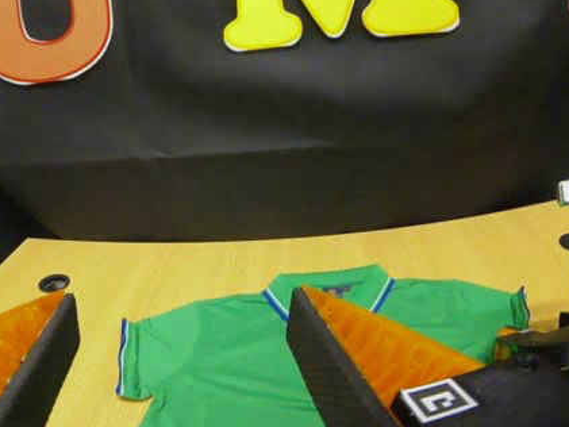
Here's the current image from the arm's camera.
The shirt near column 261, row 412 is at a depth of 38.7cm.
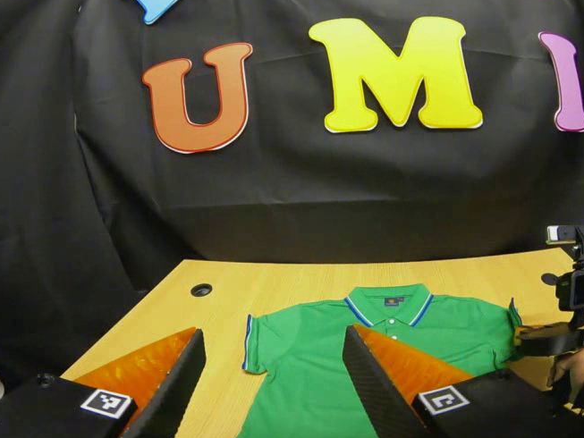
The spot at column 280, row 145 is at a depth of 58.6cm.
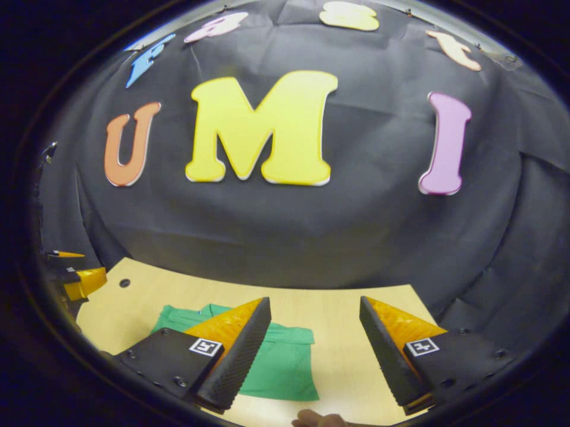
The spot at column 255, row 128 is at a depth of 38.8cm.
